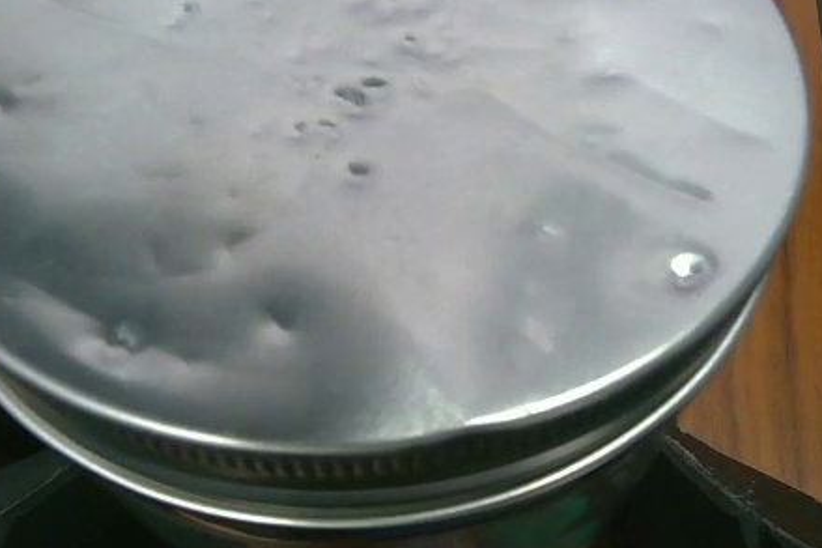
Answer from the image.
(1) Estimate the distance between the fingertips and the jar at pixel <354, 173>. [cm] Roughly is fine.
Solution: 9 centimeters
